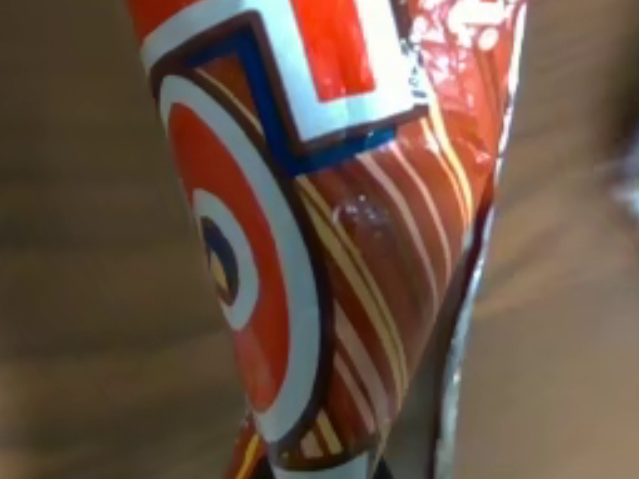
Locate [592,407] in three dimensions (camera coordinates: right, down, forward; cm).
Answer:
(11.8, 7.2, 35.4)

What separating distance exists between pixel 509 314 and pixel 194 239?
5.88 inches

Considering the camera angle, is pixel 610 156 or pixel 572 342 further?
pixel 610 156

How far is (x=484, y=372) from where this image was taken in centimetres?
30.2

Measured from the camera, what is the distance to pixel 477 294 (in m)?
0.302

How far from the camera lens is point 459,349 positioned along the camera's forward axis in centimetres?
29.2

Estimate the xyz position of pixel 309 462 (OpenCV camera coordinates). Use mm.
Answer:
(-1, 19, 70)

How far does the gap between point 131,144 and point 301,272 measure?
0.484ft

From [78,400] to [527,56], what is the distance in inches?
9.36

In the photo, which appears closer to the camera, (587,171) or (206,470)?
(206,470)

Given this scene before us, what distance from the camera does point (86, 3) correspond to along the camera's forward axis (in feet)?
0.655

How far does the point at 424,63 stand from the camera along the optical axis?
0.225 feet

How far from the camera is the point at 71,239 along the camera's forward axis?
0.630 feet

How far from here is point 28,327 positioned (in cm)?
18.3

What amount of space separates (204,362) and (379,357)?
0.152 m

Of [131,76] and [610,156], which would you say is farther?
[610,156]

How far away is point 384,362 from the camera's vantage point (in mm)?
70

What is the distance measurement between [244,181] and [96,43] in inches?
5.80

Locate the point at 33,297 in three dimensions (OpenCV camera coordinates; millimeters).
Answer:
(-65, 13, 185)

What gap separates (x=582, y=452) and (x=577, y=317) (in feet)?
0.187

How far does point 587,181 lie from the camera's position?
36.7 cm

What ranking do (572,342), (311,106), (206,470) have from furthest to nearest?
(572,342) > (206,470) > (311,106)

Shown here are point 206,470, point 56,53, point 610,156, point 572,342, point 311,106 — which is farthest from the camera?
point 610,156
